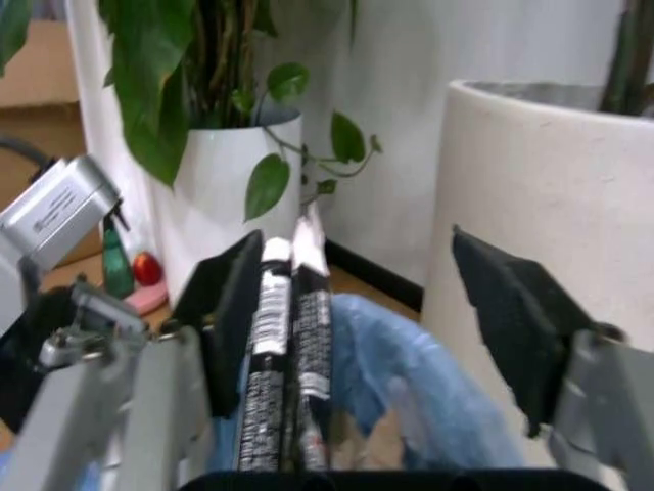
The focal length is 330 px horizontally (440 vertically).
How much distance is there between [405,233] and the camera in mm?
942

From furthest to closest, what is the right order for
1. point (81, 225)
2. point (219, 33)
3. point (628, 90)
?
1. point (219, 33)
2. point (628, 90)
3. point (81, 225)

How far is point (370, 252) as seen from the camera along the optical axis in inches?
40.96

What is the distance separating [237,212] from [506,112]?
536 mm

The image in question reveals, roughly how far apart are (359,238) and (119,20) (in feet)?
2.45

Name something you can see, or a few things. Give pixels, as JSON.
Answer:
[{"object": "long printed wrapper", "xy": [269, 360]}]

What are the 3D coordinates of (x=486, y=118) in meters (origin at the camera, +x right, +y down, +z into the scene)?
(0.134, -0.081, 0.271)

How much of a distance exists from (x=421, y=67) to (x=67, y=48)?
0.97 metres

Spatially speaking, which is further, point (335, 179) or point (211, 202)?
point (335, 179)

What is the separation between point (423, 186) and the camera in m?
0.87

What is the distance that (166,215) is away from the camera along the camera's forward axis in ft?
2.35

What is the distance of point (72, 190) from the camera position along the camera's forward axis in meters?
0.16

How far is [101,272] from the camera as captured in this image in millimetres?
1054

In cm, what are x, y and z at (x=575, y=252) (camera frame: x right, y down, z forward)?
(16.7, 0.1, 21.7)

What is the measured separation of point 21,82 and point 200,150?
2.073ft

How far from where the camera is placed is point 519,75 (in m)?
0.67

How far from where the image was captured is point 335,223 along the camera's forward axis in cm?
111.8

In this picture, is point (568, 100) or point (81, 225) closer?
point (81, 225)
